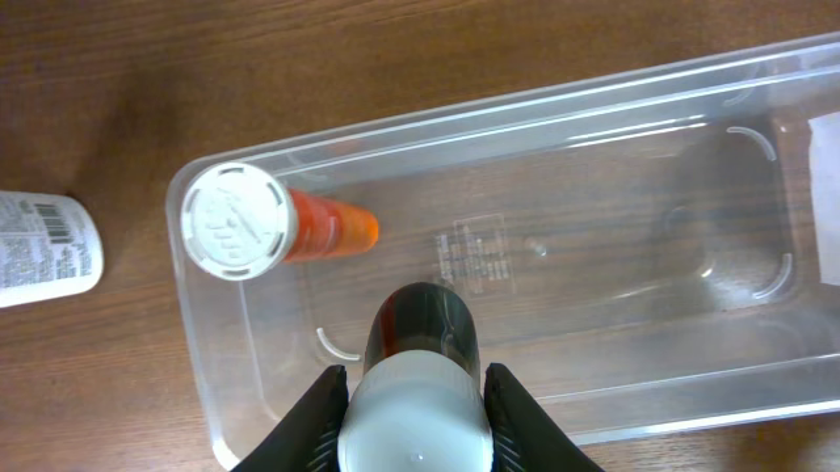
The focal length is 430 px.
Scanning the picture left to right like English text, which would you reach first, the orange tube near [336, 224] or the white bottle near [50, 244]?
the white bottle
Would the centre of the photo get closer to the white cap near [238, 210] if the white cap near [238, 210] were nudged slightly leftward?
no
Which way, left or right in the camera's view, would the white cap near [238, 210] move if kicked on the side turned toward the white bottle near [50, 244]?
right
